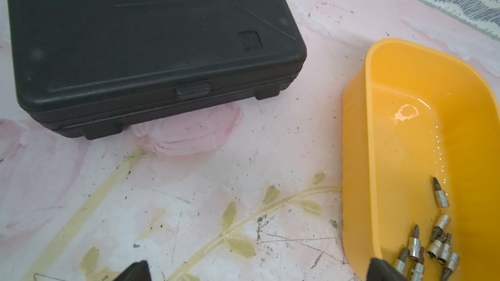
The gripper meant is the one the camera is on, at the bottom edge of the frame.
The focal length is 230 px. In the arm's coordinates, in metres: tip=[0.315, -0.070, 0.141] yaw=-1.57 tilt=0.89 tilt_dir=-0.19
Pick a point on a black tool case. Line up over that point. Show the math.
Black tool case: at (151, 30)
Where the gripper would land: (227, 260)
Offset right in the image ≈ -0.077 m
Offset up in the image ≈ 0.160 m
Image right, in the arm's axes = (cos(yaw), sin(yaw)) = (cos(-1.57), sin(-1.57)) = (0.001, -1.000)
Image up, in the arm's axes = (-sin(yaw), cos(yaw)) = (1.000, 0.001)
Move = offset right · image right + offset up · image up = -0.077 · (0.001, -1.000) + 0.160 · (1.000, 0.001) = (0.160, 0.077) m
Target = tip + move = (0.315, -0.070) + (0.160, 0.077) = (0.475, 0.007) m
Length of the move = √(0.160² + 0.077²) = 0.178 m
Lined up to begin with (within 0.02 m)? 0.178 ≥ 0.02, so no
